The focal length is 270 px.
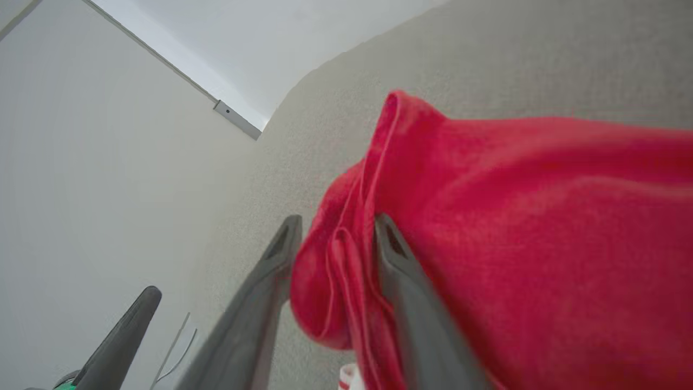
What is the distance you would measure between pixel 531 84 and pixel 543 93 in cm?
1.3

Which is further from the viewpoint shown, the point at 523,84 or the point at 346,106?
the point at 346,106

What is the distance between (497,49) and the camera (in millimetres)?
191

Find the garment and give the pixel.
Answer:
[514,216]

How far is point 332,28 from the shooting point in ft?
1.809

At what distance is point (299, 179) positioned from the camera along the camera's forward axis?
0.306m

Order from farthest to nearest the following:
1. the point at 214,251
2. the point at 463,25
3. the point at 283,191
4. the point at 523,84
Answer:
1. the point at 214,251
2. the point at 283,191
3. the point at 463,25
4. the point at 523,84

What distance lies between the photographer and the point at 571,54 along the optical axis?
146mm

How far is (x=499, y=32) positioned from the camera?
0.661ft

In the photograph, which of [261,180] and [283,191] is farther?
[261,180]

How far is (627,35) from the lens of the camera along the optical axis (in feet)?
0.422

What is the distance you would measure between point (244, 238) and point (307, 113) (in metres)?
0.222

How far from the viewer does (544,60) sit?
6.16 inches

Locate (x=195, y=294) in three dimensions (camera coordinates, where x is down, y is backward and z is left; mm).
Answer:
(114, -381, 219)

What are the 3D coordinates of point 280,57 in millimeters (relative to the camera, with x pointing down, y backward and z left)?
(-398, -664, 166)

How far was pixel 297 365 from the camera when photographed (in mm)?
182

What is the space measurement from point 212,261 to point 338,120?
0.892 feet

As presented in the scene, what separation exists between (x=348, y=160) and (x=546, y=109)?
15.1 centimetres
